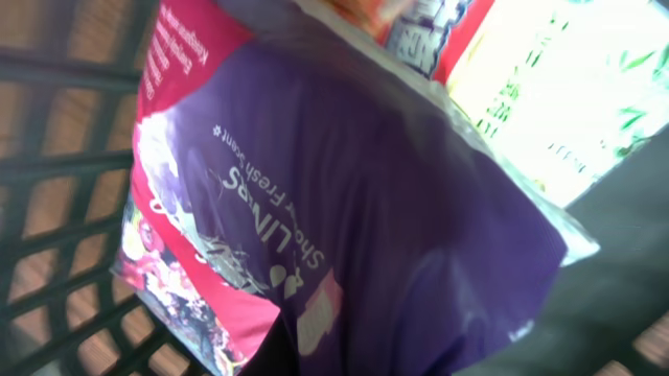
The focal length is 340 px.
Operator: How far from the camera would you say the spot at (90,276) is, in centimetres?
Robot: ~17cm.
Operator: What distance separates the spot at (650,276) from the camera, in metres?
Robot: ~0.16m.
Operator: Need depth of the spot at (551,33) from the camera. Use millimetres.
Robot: ~132mm.
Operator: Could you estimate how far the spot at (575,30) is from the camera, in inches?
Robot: ~5in.
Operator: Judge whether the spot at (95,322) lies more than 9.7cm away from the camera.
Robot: Yes.
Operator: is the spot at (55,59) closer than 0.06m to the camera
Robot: No.
